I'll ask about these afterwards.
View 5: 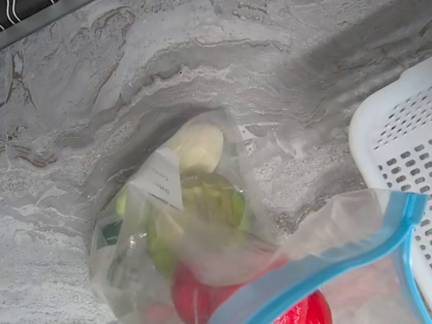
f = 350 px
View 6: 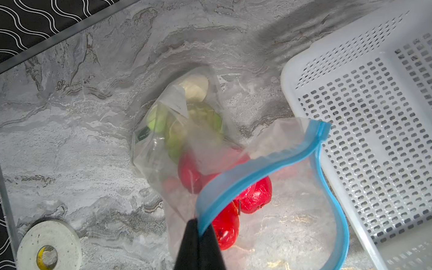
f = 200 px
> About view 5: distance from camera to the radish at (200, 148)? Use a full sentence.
Looking through the camera, the radish at (200, 148) is about 360mm away.
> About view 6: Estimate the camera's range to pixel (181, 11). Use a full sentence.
The camera is separated from pixel (181, 11) by 399mm.
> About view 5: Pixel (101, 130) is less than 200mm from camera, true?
No
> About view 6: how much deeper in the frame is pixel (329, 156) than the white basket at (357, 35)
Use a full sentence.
The camera's distance to pixel (329, 156) is greater than its distance to the white basket at (357, 35) by 84mm.
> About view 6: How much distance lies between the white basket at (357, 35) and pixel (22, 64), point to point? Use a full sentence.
The distance of the white basket at (357, 35) from pixel (22, 64) is about 628mm.
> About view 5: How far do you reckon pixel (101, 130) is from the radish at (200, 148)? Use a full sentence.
The distance of pixel (101, 130) from the radish at (200, 148) is about 130mm.
